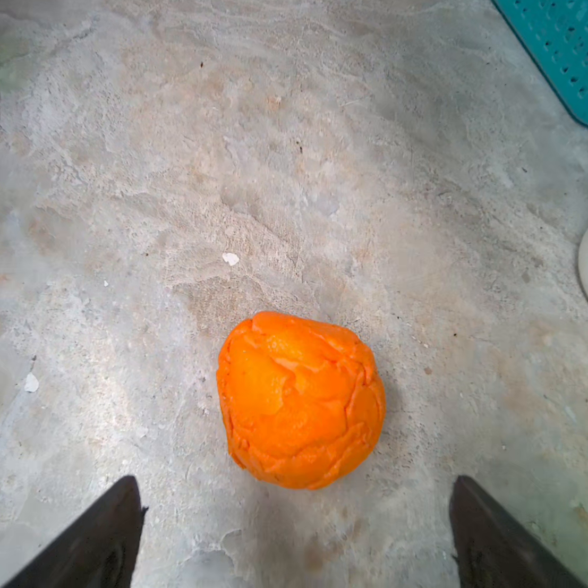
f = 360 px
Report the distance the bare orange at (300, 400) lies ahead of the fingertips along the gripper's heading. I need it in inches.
about 1.0 in

